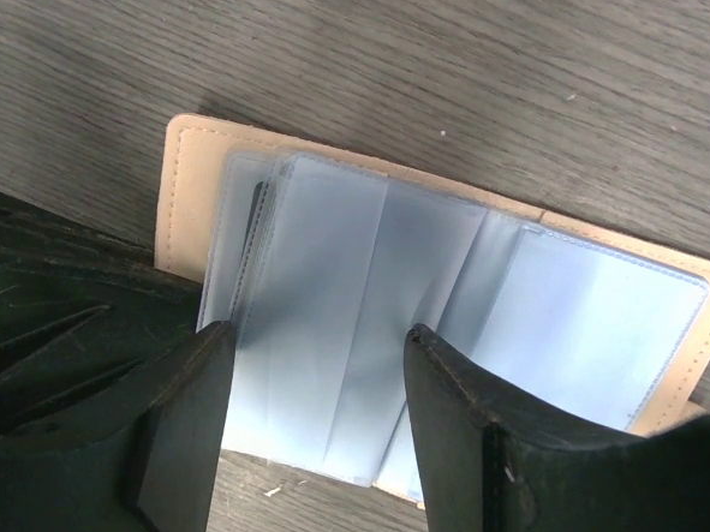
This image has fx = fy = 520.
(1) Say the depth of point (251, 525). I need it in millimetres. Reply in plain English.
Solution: Looking through the camera, point (251, 525) is about 190mm away.
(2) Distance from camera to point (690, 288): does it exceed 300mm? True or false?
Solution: false
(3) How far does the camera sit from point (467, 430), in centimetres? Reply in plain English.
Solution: In camera coordinates, point (467, 430) has a depth of 8.4cm.
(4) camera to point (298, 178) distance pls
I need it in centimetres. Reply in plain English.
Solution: The z-distance from the camera to point (298, 178) is 13.6cm.
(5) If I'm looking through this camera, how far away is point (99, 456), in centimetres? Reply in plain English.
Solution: Seen from the camera, point (99, 456) lies at a depth of 5.9cm.
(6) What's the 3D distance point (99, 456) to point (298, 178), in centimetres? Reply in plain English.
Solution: Taking depth into account, point (99, 456) and point (298, 178) are 9.0cm apart.
